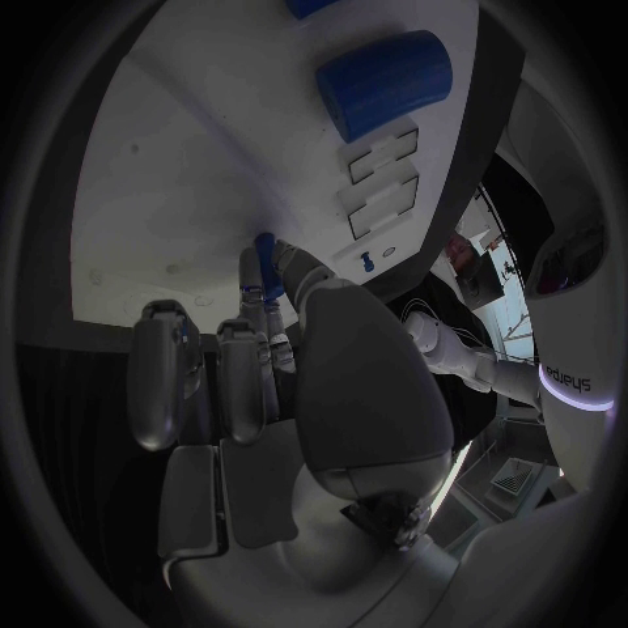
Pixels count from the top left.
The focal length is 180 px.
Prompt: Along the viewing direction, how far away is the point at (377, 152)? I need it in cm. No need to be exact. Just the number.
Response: 9

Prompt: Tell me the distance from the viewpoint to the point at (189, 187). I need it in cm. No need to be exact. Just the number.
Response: 7

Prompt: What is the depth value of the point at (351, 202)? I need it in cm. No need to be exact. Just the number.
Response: 12

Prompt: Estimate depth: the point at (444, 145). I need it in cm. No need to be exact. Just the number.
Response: 11

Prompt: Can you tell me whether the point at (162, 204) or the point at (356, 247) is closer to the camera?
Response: point at (162, 204)

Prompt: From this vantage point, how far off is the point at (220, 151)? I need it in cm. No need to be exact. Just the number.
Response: 6

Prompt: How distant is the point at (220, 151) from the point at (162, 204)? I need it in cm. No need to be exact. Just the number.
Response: 4

